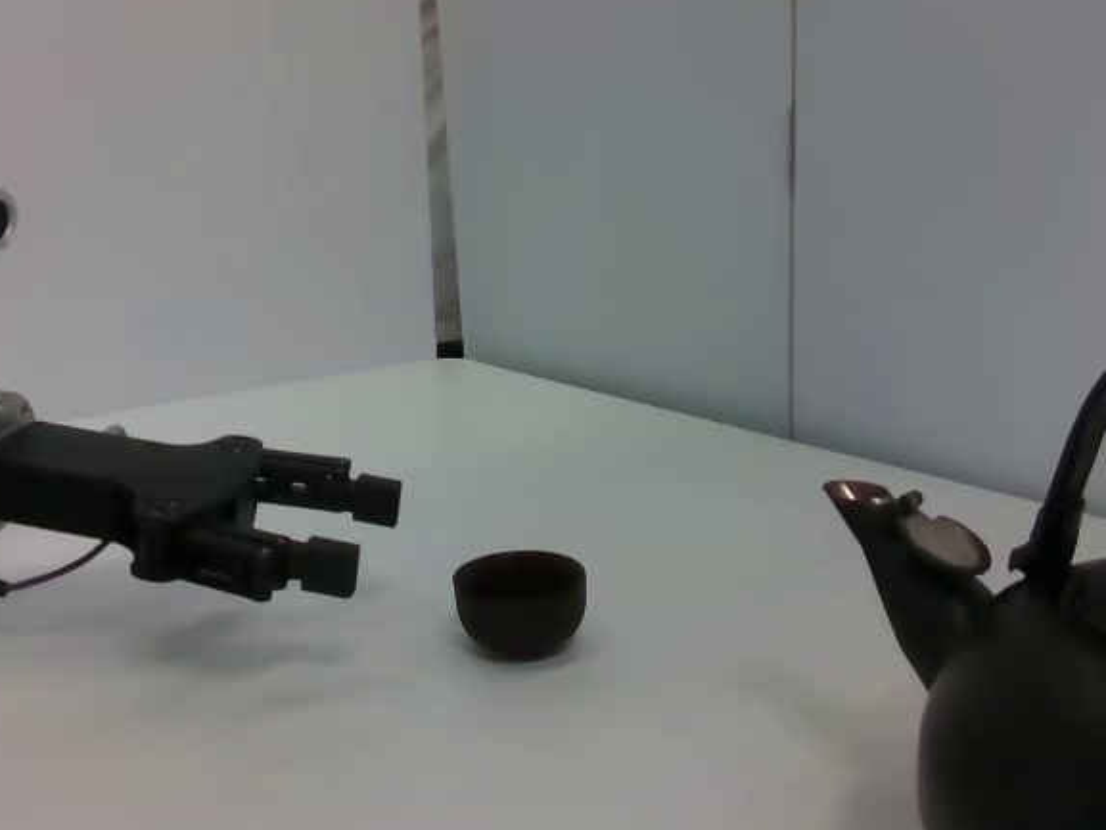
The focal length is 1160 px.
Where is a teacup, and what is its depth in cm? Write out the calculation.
Position in the image: (520, 600)
Edge pixels: (457, 606), (585, 606)
Size in the image = 585 − 457 = 128 px
Physical size ≈ 4.8 cm
Distance from the camera = focal length × physical size / size in the image = 1160 × 4.8 / 128 = 43.5 cm
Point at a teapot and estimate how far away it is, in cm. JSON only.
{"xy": [1014, 698], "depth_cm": 25.3}
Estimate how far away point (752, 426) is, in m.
0.767
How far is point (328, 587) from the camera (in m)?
0.420
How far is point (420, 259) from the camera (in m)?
0.989
